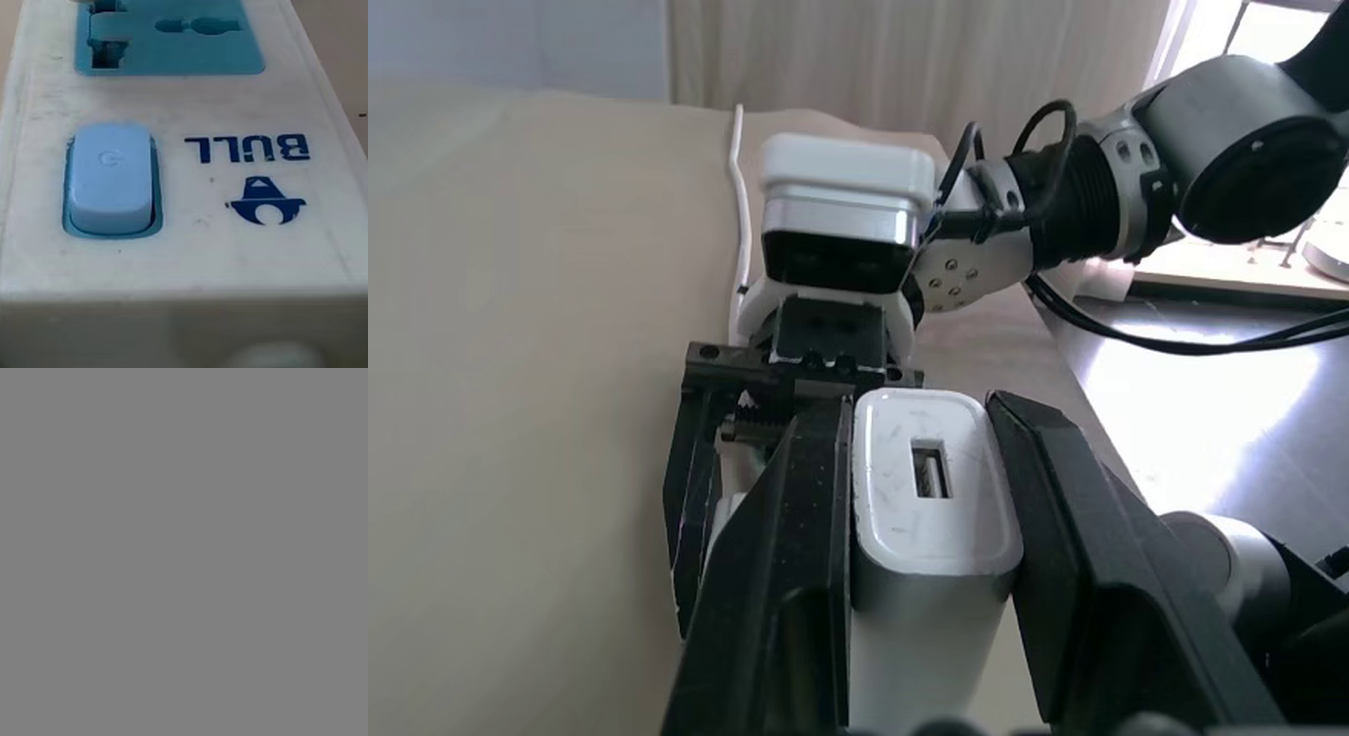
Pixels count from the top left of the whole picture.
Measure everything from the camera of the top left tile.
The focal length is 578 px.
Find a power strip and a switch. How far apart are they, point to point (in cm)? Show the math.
Power strip: pixel (171, 146), depth ~ 7.8 cm
Switch: pixel (110, 177), depth ~ 7.1 cm
Offset across the image ~ 0.9 cm
Depth offset = 7.8 - 7.1 = 0.7 cm
Distance = sqrt(offset across the image**2 + depth offset**2) = sqrt(0.9**2 + 0.7**2) = 1.1 cm
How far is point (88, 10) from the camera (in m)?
0.105
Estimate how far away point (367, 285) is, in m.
0.063
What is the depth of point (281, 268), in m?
0.064
